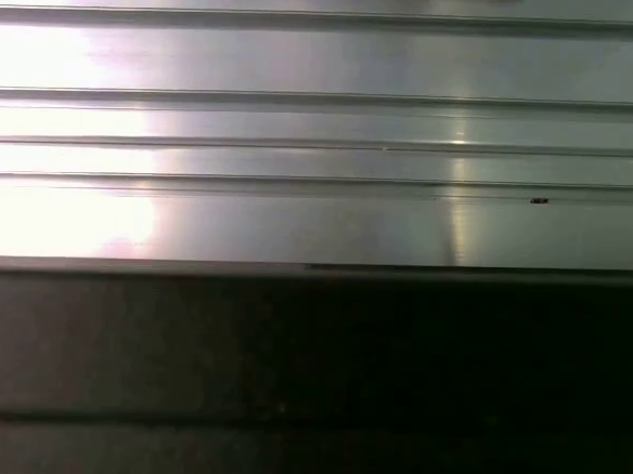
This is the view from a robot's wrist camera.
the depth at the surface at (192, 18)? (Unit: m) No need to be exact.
Somewhere near 0.20 metres.
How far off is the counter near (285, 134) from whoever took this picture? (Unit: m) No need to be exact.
The counter near (285, 134) sits about 0.20 metres away.
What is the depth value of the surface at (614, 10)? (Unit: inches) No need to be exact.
Estimated at 8 inches.
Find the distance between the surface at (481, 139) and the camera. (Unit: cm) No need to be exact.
Around 21 centimetres.
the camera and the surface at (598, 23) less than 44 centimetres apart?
Yes.
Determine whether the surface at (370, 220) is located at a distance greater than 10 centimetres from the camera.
Yes.
